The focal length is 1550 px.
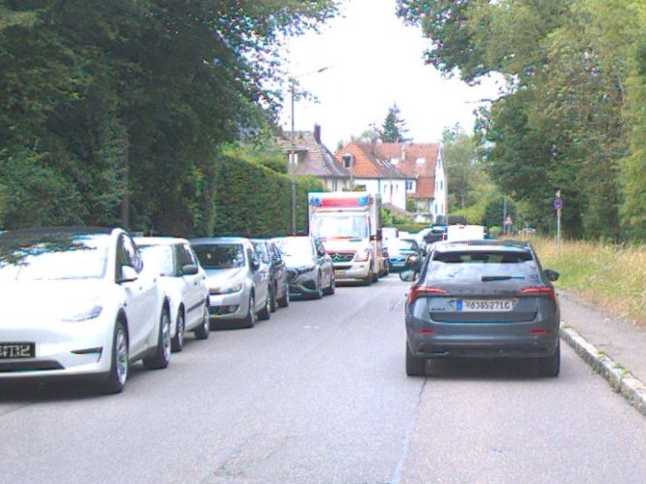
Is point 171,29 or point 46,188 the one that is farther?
point 171,29

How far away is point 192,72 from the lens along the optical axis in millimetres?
31702

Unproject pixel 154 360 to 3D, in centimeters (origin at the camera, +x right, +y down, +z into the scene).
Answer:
(-195, 132, 1851)

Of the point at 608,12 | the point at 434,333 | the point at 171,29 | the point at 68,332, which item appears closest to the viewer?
the point at 68,332

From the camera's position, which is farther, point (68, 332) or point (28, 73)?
point (28, 73)

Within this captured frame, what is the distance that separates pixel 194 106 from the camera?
36543mm

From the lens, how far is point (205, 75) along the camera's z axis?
3666 centimetres

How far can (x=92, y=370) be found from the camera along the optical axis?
597 inches

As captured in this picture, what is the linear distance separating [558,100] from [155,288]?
4969cm

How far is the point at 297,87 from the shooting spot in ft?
122

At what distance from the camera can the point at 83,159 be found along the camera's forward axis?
29553 millimetres

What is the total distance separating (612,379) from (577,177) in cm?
5120

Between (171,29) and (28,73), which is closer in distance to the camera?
(28,73)

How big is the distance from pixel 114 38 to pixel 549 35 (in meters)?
41.4

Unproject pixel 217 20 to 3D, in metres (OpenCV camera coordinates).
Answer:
(-2.29, -4.61, 34.42)

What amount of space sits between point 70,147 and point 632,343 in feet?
42.1

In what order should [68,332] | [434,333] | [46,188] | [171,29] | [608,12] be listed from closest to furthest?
[68,332] → [434,333] → [46,188] → [171,29] → [608,12]

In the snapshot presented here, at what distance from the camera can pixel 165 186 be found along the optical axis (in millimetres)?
40210

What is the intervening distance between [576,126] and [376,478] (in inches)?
2152

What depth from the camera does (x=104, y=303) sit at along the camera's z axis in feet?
50.4

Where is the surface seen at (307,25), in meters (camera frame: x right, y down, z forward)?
(-0.31, -4.33, 32.73)

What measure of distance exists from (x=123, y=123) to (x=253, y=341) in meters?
9.97

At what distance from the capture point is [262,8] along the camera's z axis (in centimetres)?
3007
